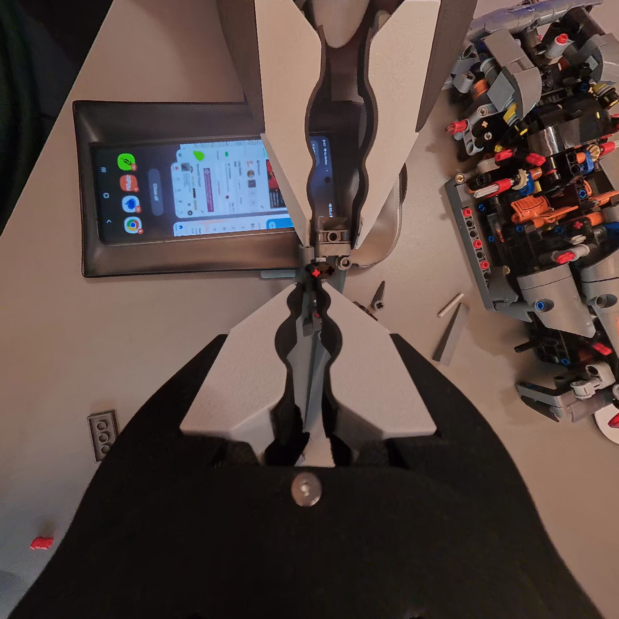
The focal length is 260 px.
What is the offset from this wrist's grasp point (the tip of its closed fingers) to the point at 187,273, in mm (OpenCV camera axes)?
(-85, -10, 29)

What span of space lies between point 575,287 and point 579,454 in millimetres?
148

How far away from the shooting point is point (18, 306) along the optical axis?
17.2cm

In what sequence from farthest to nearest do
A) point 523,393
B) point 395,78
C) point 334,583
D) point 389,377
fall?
1. point 523,393
2. point 395,78
3. point 389,377
4. point 334,583

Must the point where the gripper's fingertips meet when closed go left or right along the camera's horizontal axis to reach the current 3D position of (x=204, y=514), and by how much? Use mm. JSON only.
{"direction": "left", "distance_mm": 19}

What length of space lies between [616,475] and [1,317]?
46.6 cm

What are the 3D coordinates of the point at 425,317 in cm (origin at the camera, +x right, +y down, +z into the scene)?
(8.7, 0.6, 19.5)

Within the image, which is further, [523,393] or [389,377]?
[523,393]

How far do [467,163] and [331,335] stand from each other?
18.9 cm

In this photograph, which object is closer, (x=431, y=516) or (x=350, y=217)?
(x=431, y=516)

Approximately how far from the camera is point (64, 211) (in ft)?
0.572

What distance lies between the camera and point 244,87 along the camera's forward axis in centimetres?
10.8

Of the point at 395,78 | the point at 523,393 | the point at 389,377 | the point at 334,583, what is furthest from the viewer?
the point at 523,393

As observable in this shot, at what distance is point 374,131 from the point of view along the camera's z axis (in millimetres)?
118

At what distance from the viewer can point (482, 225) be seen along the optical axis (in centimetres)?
19.7

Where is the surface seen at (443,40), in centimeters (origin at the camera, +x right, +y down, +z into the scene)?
(5.2, -10.5, 10.1)

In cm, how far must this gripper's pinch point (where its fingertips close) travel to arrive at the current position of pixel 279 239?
4.2

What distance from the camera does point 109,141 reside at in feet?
0.543

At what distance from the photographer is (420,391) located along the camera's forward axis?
0.241 ft

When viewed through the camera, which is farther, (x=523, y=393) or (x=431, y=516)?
(x=523, y=393)

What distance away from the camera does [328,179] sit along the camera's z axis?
0.561ft

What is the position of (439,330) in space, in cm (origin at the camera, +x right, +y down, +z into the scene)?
(9.8, 1.6, 19.6)

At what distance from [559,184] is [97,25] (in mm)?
391

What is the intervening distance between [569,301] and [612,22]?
0.245m

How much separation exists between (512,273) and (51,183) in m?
0.325

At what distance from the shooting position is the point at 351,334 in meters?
0.095

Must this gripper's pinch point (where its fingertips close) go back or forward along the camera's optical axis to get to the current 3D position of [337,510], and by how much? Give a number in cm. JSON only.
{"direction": "back", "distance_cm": 10.6}
